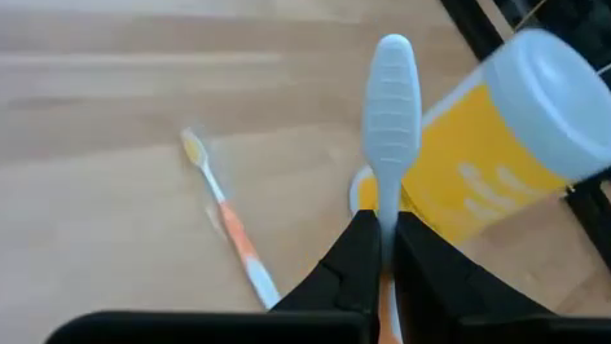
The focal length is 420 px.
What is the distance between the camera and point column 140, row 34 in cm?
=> about 39.2 centimetres
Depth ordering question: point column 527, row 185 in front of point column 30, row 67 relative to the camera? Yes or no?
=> yes
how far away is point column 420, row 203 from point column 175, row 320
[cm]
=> about 30.0 centimetres
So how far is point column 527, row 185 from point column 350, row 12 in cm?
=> about 37.6 centimetres
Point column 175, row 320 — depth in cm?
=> about 3.7 centimetres
